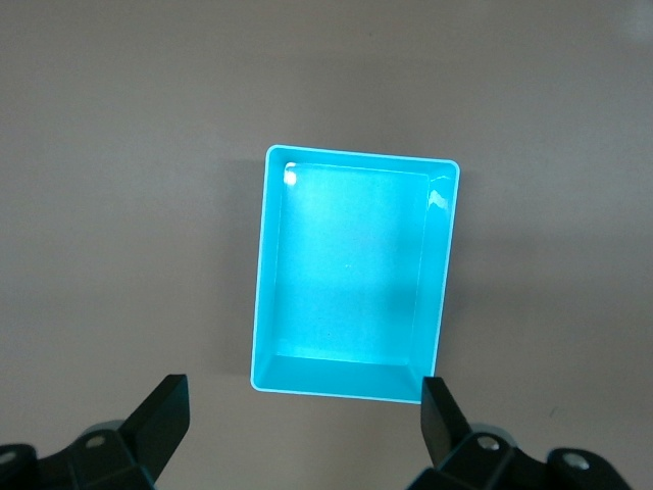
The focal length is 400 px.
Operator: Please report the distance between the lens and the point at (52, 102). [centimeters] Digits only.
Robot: 57.0
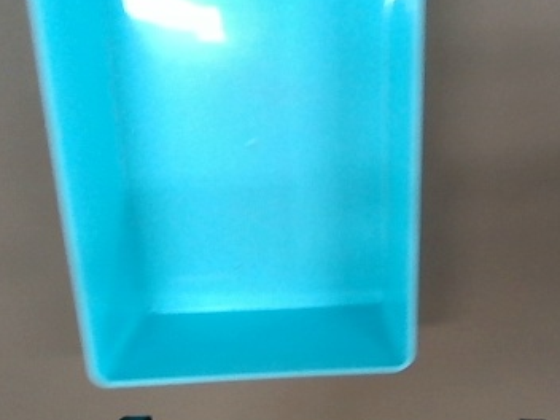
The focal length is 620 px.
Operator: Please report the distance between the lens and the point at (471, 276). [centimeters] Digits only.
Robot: 55.1
